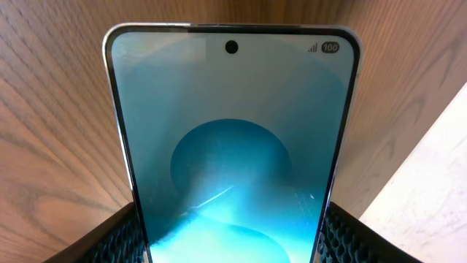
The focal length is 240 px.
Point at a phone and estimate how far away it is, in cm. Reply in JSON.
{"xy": [232, 92], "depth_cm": 7.1}
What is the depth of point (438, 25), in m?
0.24
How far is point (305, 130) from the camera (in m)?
0.07
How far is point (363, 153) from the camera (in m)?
0.42
